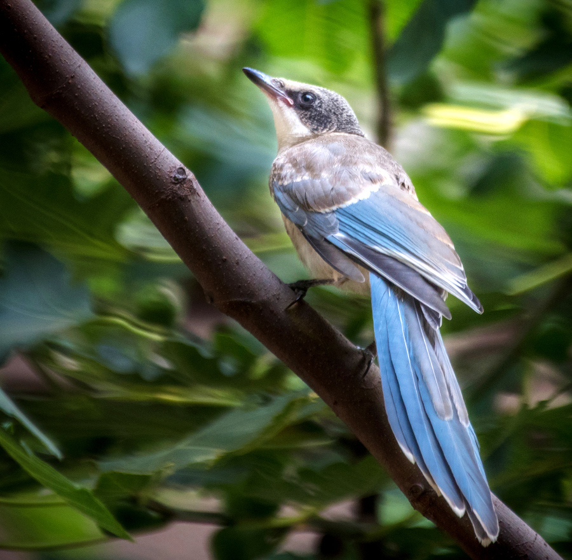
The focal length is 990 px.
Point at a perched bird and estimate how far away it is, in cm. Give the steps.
Position in the image: (384, 263)
Endpoints: (297, 83), (495, 538)
Span in pixels = √((495 − 297)² + (538 − 83)²) = 496 px
Actual span ≈ 23.5 cm
Depth = focal length × actual span ÷ span in pixels = 990 × 23.5 ÷ 496 = 46.9 cm
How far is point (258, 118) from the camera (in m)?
0.64
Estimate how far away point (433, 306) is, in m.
0.44
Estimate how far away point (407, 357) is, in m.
0.43
